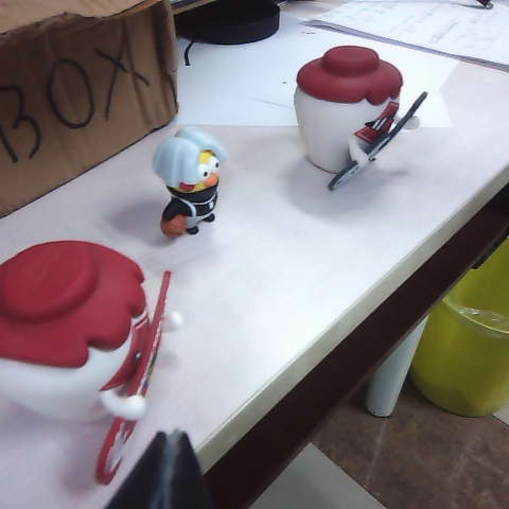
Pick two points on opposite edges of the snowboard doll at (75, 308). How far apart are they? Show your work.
Actual size ≈ 6.6 cm
Edge pixels: (34, 411), (102, 245)
Apparent size = sqrt((102 - 34)^2 + (411 - 245)^2) = 179 px
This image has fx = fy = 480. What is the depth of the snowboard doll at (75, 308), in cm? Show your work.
Distance = focal length * actual size / apparent size = 480 * 6.6 / 179 = 17.7 cm
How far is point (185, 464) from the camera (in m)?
0.085
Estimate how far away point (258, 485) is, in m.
0.214
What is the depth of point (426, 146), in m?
0.348
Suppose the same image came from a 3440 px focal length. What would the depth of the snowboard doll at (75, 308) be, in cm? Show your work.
Distance = focal length * actual size / apparent size = 3440 * 6.6 / 179 = 126.8 cm
